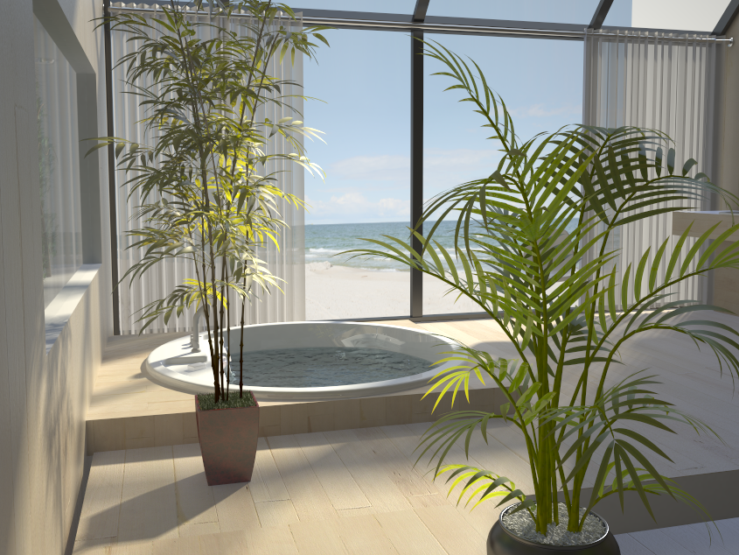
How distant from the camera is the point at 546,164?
1.48 meters

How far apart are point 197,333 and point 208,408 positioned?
1.38 metres

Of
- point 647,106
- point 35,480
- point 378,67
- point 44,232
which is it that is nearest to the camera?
point 35,480

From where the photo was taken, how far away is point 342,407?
3180 mm

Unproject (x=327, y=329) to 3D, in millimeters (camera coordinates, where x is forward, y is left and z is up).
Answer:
(4678, 253, -312)

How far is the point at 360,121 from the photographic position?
51.2ft

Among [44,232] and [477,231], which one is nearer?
[44,232]

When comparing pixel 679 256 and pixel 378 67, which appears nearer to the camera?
pixel 679 256

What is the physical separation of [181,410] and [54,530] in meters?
1.06

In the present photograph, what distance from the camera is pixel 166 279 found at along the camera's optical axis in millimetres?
4980

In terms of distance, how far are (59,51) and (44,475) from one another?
1597 mm

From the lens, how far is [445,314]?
18.6 ft

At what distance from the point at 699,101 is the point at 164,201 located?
459cm

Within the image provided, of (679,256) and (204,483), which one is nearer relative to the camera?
(204,483)

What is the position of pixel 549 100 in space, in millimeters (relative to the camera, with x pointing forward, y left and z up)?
(15703, -3683, 3621)

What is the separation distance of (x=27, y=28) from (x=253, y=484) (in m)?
1.59

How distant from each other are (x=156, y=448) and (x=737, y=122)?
4959mm

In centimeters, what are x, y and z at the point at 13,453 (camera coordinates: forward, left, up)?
(145, 66, -33)

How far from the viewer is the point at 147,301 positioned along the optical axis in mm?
4950

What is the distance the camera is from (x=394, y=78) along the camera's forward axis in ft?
51.1

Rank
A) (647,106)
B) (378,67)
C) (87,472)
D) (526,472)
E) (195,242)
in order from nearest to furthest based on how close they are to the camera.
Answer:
1. (526,472)
2. (87,472)
3. (195,242)
4. (647,106)
5. (378,67)

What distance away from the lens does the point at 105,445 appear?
294 cm

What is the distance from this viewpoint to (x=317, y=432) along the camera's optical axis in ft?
10.4
